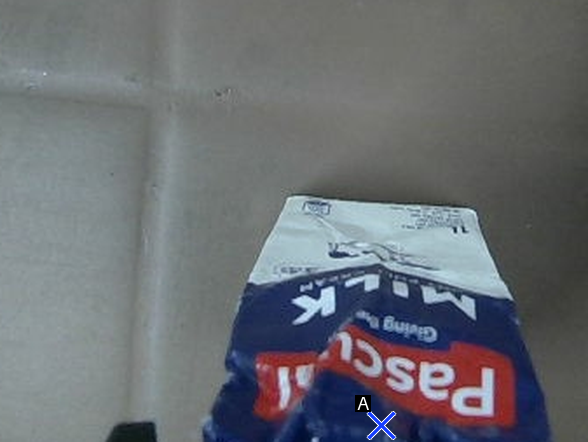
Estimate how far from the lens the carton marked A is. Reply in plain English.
14.4 cm from the camera.

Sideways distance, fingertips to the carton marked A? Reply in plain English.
0.5 cm left, more or less.

